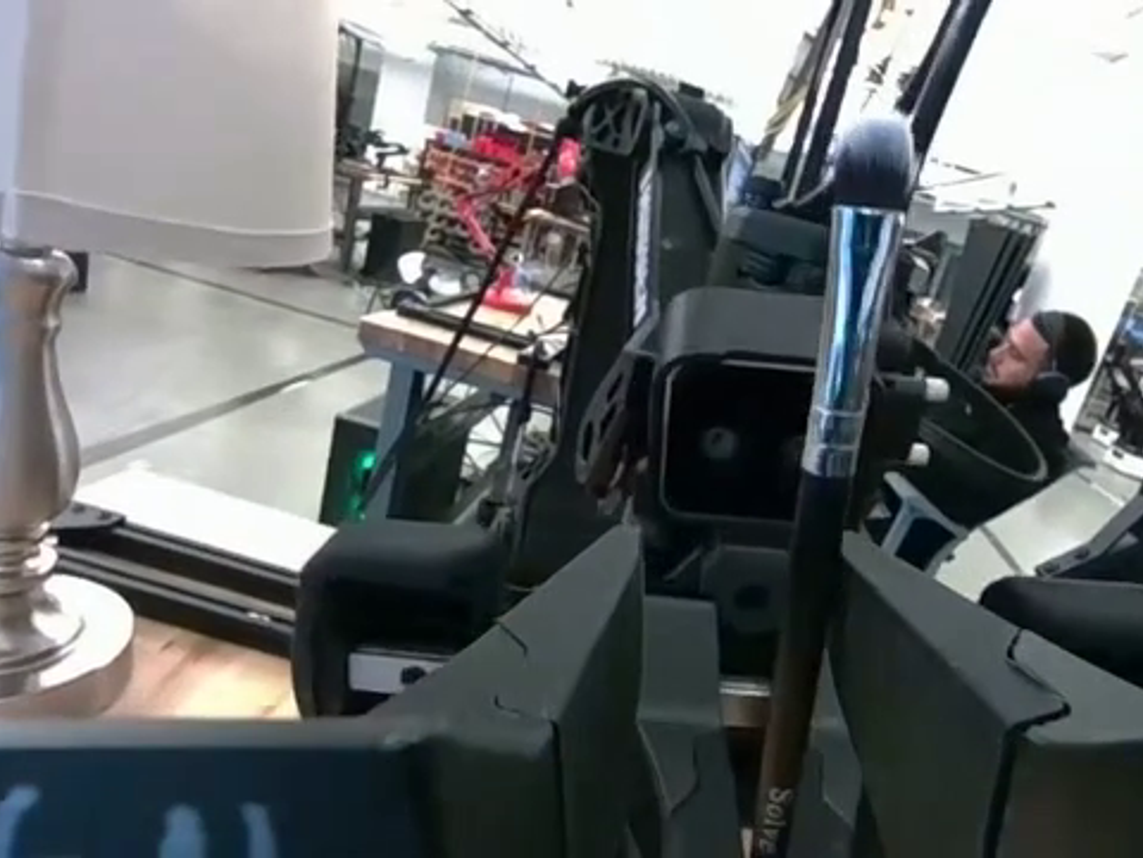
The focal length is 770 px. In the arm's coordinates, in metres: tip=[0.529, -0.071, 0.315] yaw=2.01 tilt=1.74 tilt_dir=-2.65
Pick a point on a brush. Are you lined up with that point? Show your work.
Brush: at (827, 430)
Going straight down, the gripper lands at: (659, 832)
Offset right in the image ≈ 0.001 m
Offset up in the image ≈ -0.015 m, after correcting for the viewing angle (in raw pixels, the point is above the landing spot)
Image right, in the arm's axes = (cos(yaw), sin(yaw)) = (cos(2.01), sin(2.01)) = (-0.425, 0.905)
Image up, in the arm's axes = (-sin(yaw), cos(yaw)) = (-0.905, -0.425)
Move = offset right × image right + offset up × image up = 0.001 × (-0.425, 0.905) + (-0.015) × (-0.905, -0.425) = (0.013, 0.007) m
Target = tip + move = (0.529, -0.071) + (0.013, 0.007) = (0.542, -0.064) m
Length of the move = √(0.013² + 0.007²) = 0.015 m
Lined up (within 0.02 m)? 0.015 < 0.02, so yes
